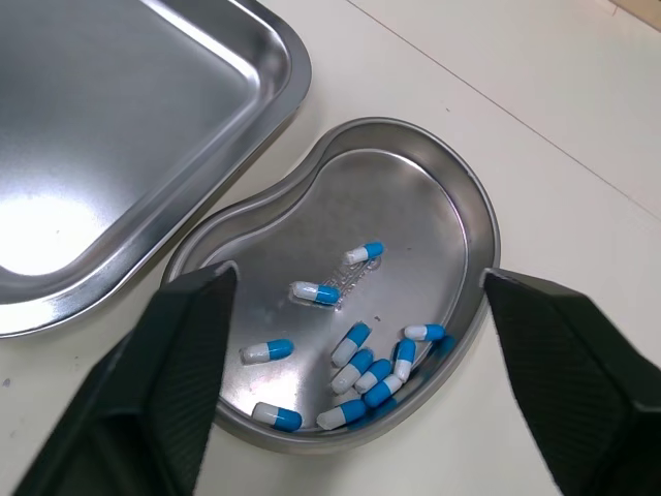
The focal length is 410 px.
Point to any blue-white capsules, then give the depth in meters.
Answer: (356, 370), 0.172 metres
